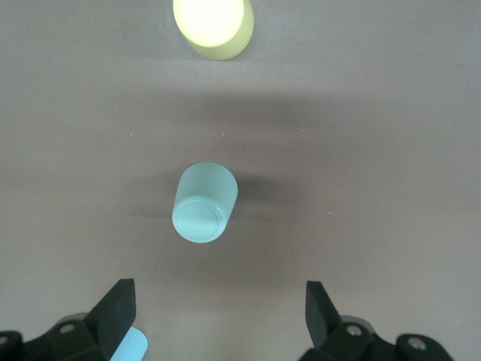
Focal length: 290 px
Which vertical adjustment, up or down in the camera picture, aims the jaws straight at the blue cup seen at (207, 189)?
up
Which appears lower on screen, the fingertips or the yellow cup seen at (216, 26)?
the fingertips
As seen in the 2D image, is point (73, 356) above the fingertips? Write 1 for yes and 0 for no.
0
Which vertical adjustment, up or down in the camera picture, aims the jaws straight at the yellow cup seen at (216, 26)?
up
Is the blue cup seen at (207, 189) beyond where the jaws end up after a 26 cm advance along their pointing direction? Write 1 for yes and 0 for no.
0
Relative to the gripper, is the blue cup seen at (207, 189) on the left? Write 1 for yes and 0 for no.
1
